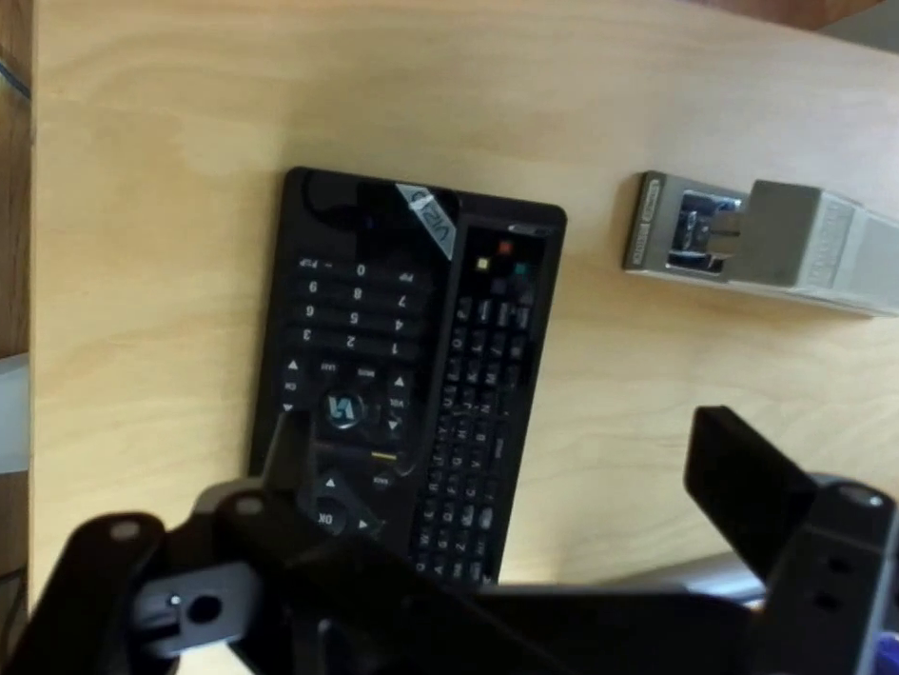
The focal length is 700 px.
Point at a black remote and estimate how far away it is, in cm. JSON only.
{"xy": [414, 265], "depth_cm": 21.3}
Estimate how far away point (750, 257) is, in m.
0.22
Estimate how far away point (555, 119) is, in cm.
24.1
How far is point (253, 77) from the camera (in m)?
0.21
